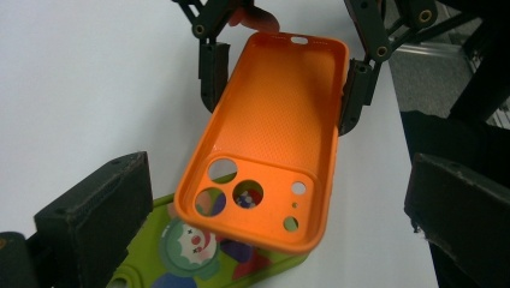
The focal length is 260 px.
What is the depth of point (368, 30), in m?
0.129
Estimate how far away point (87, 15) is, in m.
0.305
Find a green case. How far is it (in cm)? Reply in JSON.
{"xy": [179, 257], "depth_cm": 16.7}
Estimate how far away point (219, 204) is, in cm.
18.5
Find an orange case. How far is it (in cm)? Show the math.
Location: (271, 131)
Edges: (205, 129), (336, 150)
Size in pixels = √((336 - 205)² + (150 - 129)²) = 133 px
Physical size ≈ 7.7 cm
Depth = focal length · physical size / size in pixels = 260 · 7.7 / 133 = 15.1 cm
